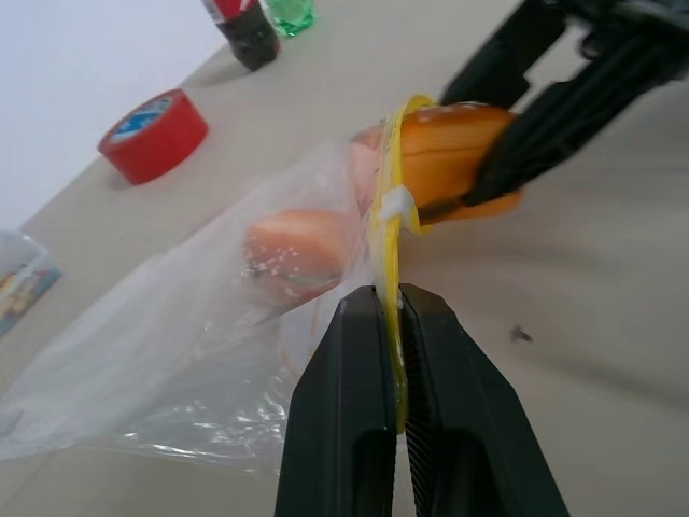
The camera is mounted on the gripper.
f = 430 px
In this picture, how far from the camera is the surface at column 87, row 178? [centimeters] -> 53.2 cm.
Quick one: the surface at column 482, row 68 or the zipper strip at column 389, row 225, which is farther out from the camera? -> The surface at column 482, row 68.
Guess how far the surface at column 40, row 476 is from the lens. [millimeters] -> 210 mm.
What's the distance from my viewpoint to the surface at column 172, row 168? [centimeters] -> 42.7 cm.
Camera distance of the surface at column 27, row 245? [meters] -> 0.357 m.
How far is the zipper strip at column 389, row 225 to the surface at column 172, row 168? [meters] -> 0.384 m.
